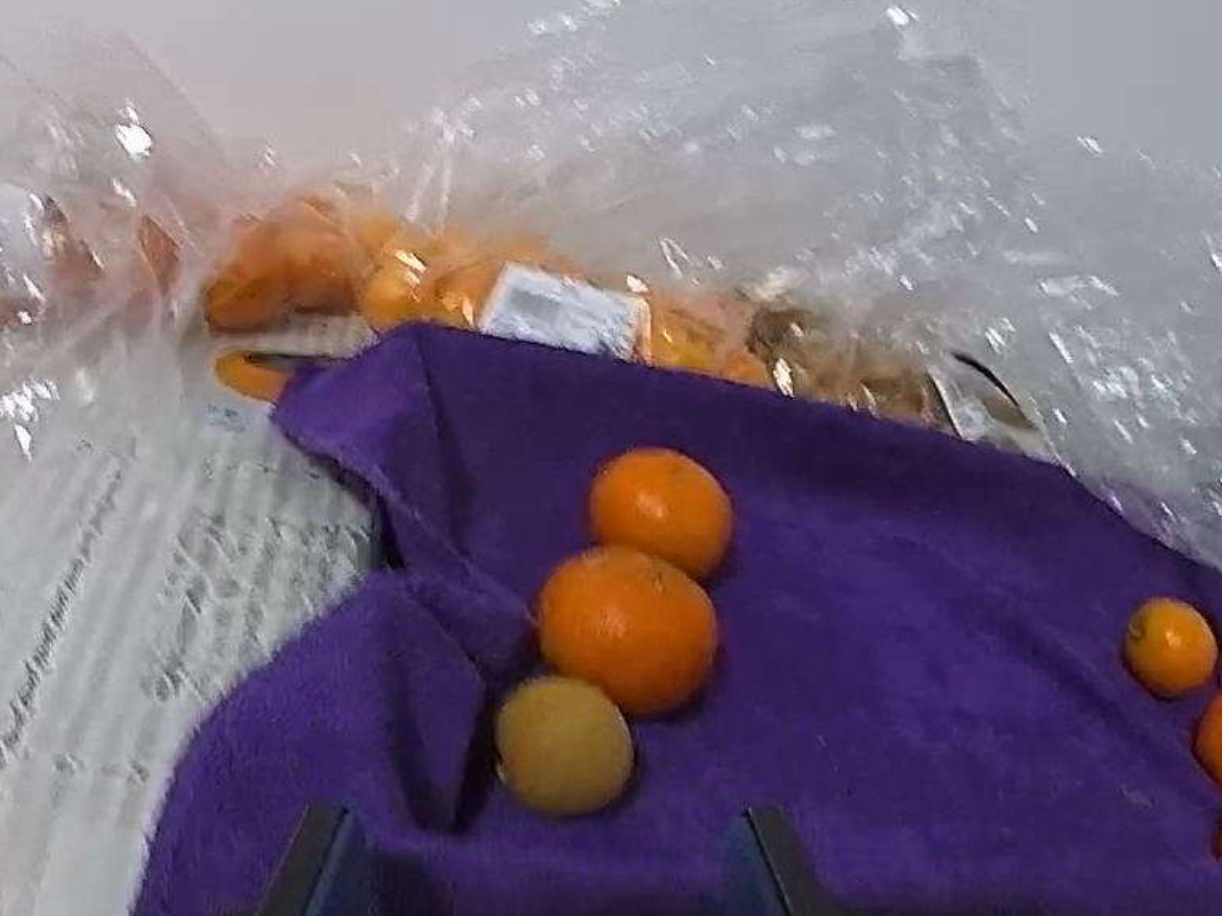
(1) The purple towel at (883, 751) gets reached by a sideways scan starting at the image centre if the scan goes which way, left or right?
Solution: Right.
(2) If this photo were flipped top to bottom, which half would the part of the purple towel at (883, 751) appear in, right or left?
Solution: Right.
